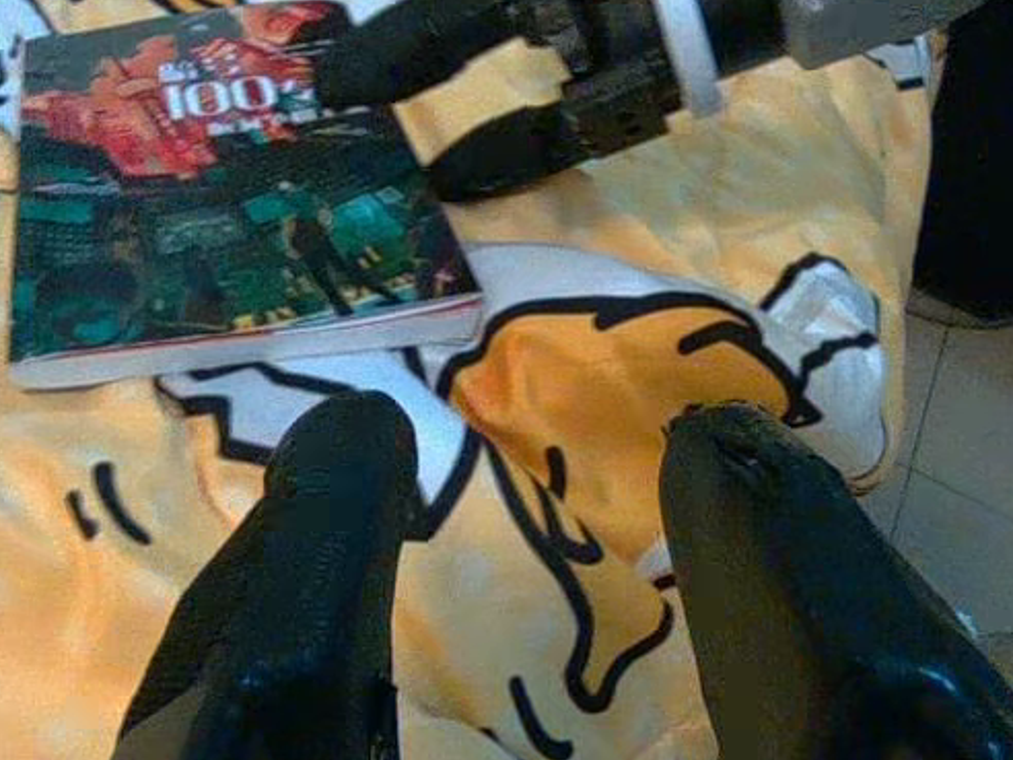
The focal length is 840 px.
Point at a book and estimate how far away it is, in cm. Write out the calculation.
Position in the image: (217, 221)
Edges: (16, 213), (417, 164)
Span in the image = √((417 - 16)² + (213 - 164)²) = 404 px
Physical span ≈ 13.5 cm
Depth = focal length · physical span / span in the image = 840 · 13.5 / 404 = 28.1 cm
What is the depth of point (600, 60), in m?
0.25
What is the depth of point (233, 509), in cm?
23.0
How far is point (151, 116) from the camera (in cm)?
31.5
